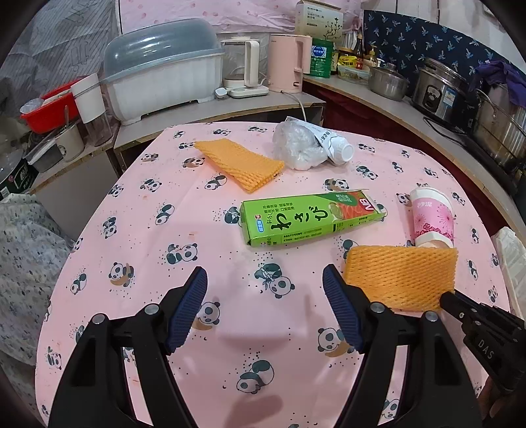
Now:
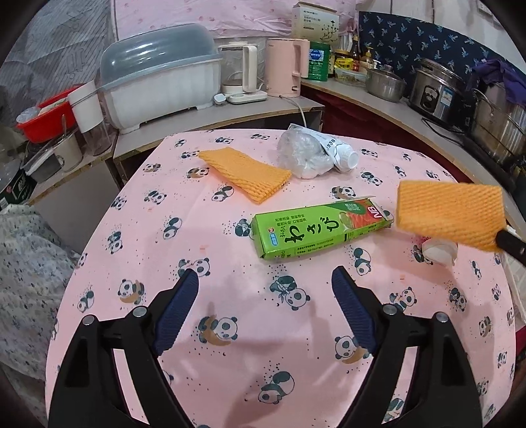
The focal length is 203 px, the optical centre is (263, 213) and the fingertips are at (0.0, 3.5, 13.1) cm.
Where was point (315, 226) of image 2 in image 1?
[302, 215]
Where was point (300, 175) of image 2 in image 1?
[294, 166]
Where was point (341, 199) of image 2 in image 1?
[333, 191]
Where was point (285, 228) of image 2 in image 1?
[272, 215]
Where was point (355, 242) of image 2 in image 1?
[345, 234]
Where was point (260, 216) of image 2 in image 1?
[247, 203]
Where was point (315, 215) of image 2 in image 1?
[304, 204]
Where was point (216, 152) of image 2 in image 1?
[212, 143]
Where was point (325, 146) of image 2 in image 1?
[319, 138]
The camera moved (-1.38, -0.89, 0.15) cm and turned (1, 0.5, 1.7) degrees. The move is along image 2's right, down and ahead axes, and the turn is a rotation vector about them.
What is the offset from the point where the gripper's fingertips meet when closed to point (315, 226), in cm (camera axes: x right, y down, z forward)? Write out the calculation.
In image 1: (302, 215)
Lens distortion: small
Corrected for the turn = (302, 215) rotated by (-1, -0.5, -1.7) degrees = (300, 217)
Shift in x = 300 - 315 = -15 px
Pixels from centre = 300 - 263 = 37 px
Depth = (focal length × move right - pixels from centre × move ahead) / shift = (203 × (-1.38) - 37 × 0.15) / (-15) = (-280.14 - 5.55) / (-15) = -285.69 / (-15) = 19.0 cm
Right of the camera = (x - centre x) × depth / focal length = (315 - 263) × 19.0 / 203 = 4.9 cm
Down from the camera = (y - centre y) × depth / focal length = (226 - 213) × 19.0 / 203 = 1.2 cm
Offset = (right, down, depth) - fingertips = (4.9, 1.2, 19.0) - (0.0, 3.5, 13.1) = (4.9, -2.3, 5.9) cm
Between the fingers? no
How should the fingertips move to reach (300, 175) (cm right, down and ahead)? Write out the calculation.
In image 1: (294, 166)
Lens distortion: small
Corrected for the turn = (294, 166) rotated by (-1, -0.5, -1.7) degrees = (291, 169)
Shift in x = 291 - 300 = -9 px, too small to triangulate
Depth ≈ 27.8 cm
Right of the camera ≈ 5.2 cm
Down from the camera ≈ -5.4 cm
Offset = (right, down, depth) - fingertips = (5.2, -5.4, 27.8) - (0.0, 3.5, 13.1) = (5.2, -8.9, 14.7) cm
Between the fingers? no
